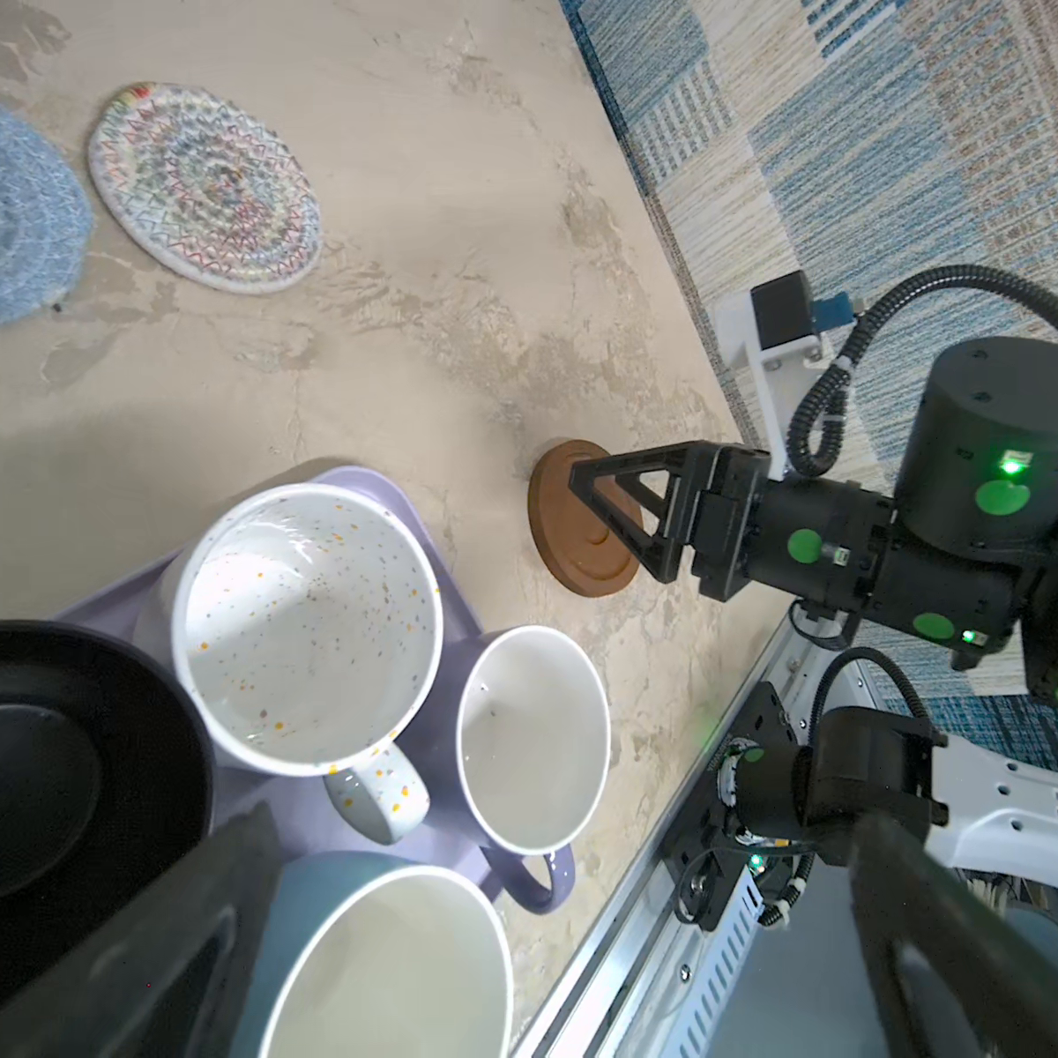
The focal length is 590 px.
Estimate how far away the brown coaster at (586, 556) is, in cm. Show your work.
True span ≈ 10.5 cm
Edge pixels: (557, 446), (597, 596)
Apparent span = √((597 - 557)² + (596 - 446)²) = 155 px
Depth = focal length × true span / apparent span = 590 × 10.5 / 155 = 40.0 cm
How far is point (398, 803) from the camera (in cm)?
20.8
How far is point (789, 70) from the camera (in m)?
0.554
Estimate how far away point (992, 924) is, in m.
0.068
